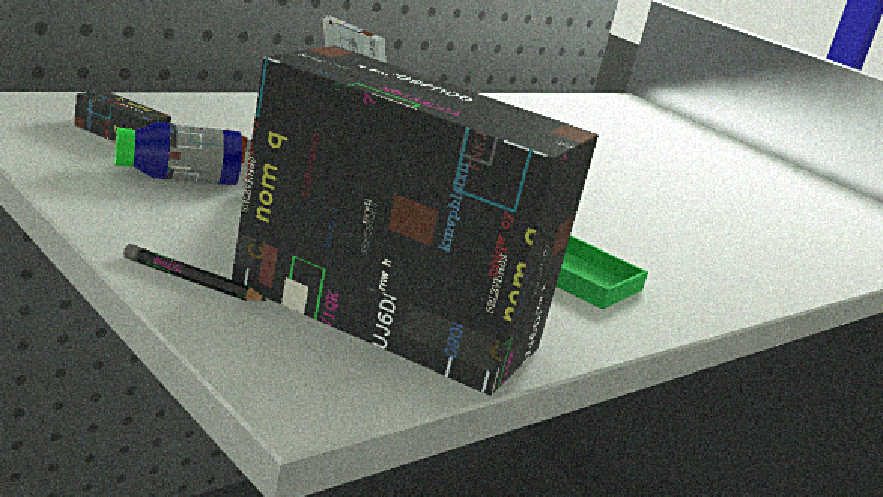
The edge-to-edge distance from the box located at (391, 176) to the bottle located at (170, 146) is 109 mm.
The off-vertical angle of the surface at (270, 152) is 0°.
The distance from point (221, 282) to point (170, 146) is 185 mm.
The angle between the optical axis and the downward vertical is 68°.
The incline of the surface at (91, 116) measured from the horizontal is 90°.
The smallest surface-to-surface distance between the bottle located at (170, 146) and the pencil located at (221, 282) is 132 mm.
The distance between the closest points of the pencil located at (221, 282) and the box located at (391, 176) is 7 mm.
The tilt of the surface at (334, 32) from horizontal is 73°.
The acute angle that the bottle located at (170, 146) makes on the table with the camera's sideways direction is 18°.
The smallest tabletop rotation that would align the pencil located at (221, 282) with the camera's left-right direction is 19°.
